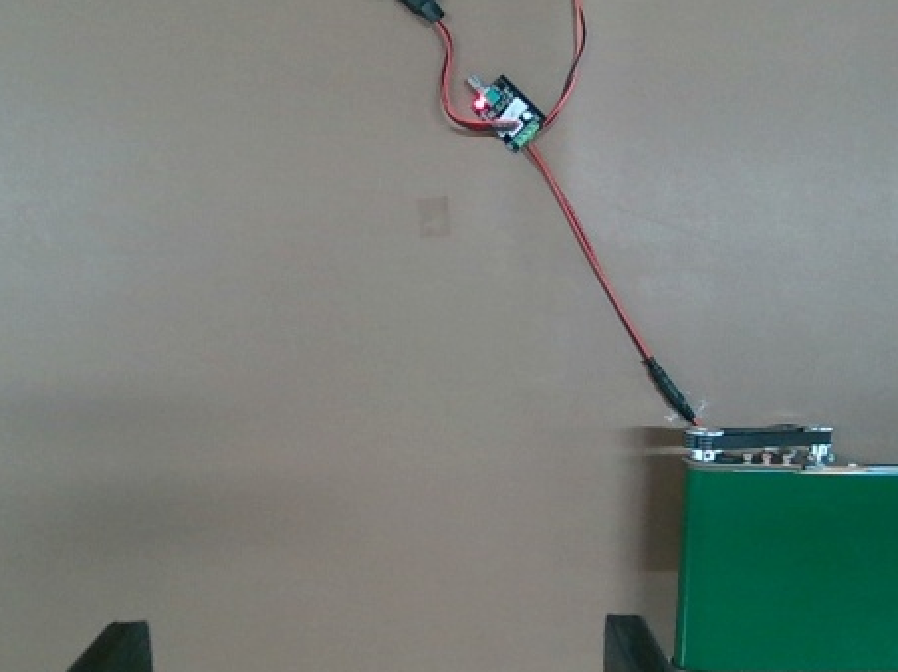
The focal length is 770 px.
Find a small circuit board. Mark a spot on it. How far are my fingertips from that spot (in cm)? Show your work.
Where the fingertips would meet: at (382, 636), depth ≈ 16.4 cm
Small circuit board: at (496, 100), depth ≈ 58.0 cm
Forward = object depth - fingertip depth = 58.0 - 16.4 = 41.6 cm
Right of the fingertips ≈ 6.0 cm
Down from the fingertips ≈ -24.8 cm
Distance = sqrt(forward^2 + right^2 + down^2) = sqrt(41.6^2 + 6.0^2 + (-24.8)^2) = 48.8 cm
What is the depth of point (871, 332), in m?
0.610
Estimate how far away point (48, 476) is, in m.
0.593
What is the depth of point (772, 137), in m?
0.596
